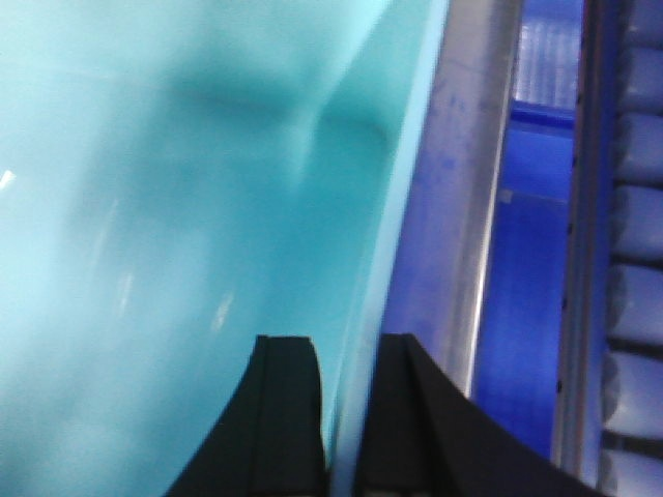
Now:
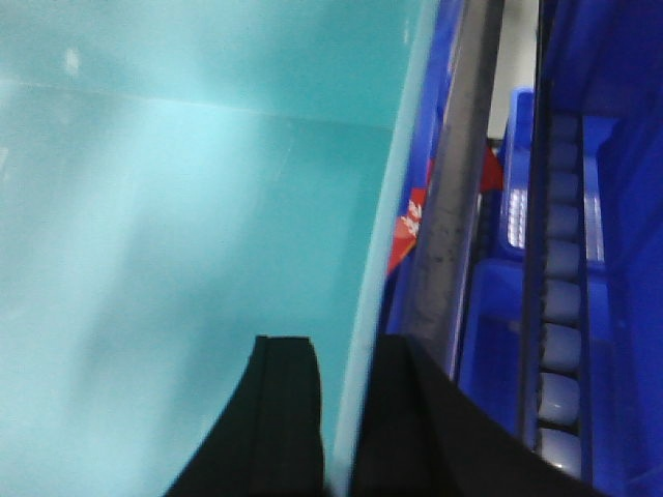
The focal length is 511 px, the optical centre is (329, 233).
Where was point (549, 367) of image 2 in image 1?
[616, 337]
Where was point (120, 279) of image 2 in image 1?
out of view
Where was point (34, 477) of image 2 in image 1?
out of view
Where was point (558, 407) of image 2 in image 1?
[632, 410]
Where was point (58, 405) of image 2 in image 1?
out of view
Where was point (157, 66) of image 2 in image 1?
out of view
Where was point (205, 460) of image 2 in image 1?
on the gripper
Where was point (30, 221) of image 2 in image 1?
out of view
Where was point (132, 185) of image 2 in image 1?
out of view
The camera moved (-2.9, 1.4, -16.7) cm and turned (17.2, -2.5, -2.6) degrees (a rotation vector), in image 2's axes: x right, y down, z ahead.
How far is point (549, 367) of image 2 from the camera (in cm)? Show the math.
In image 1: (616, 337)
Lens distortion: small
With the camera's turn undone = (616, 337) rotated by (-17.2, 2.5, 2.6) degrees = (675, 535)
Parallax in y = 535 - 367 = 168 px
Pixels from centre = 535 - 233 = 302 px
Depth = (focal length × move down - pixels from centre × move ahead) / parallax = (511 × 1.4 - 302 × (-16.7)) / 168 = (715.4 - (-5043.4)) / 168 = 5758.8 / 168 = 34.3 cm
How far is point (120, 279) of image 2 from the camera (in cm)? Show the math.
In image 1: out of view, so can't triangulate
Depth by eye ≈ 21.9 cm
